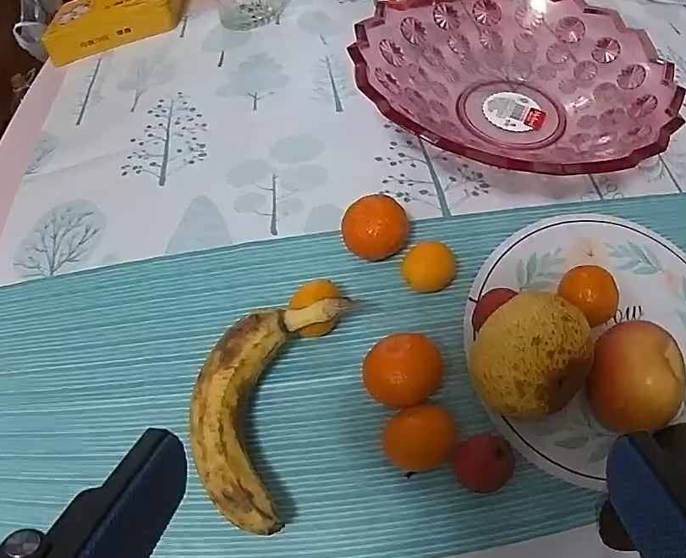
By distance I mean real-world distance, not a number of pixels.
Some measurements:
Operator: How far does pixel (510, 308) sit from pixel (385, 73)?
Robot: around 23.3 centimetres
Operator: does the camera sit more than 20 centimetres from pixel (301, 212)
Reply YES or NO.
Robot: YES
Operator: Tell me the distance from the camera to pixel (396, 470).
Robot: around 28.5 centimetres
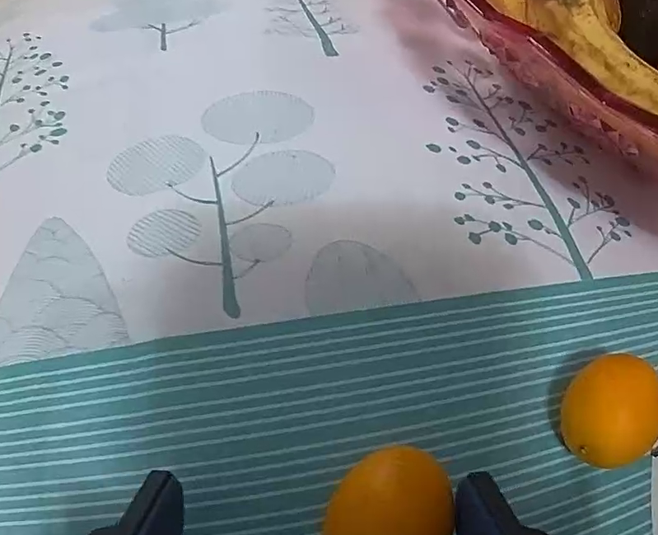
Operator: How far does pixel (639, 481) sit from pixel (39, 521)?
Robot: around 18.6 centimetres
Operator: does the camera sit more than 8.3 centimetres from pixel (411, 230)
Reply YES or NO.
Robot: YES
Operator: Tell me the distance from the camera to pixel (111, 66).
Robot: around 21.3 centimetres
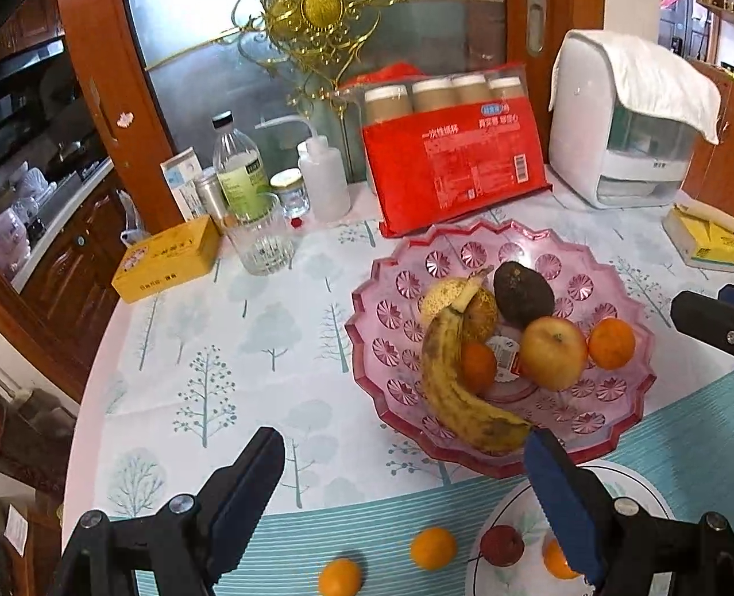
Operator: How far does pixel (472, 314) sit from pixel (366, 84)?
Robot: around 31.2 centimetres
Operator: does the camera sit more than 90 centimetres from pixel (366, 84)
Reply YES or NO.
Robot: NO
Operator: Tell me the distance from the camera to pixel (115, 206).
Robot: around 138.1 centimetres
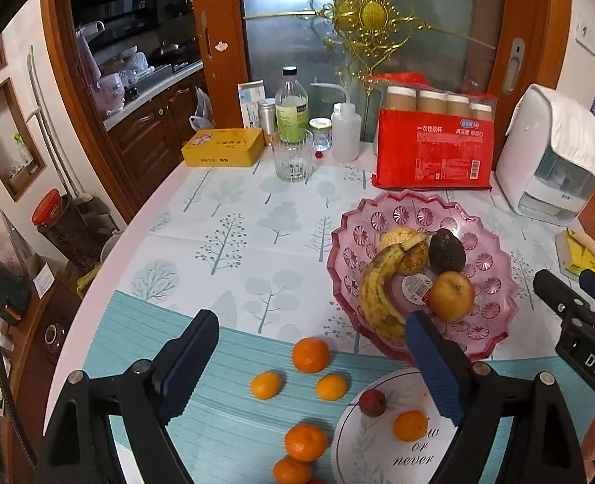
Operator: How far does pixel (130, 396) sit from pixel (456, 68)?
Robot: around 72.8 centimetres
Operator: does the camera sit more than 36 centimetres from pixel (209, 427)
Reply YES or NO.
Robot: NO
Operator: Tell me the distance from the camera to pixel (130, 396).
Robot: around 5.5 centimetres
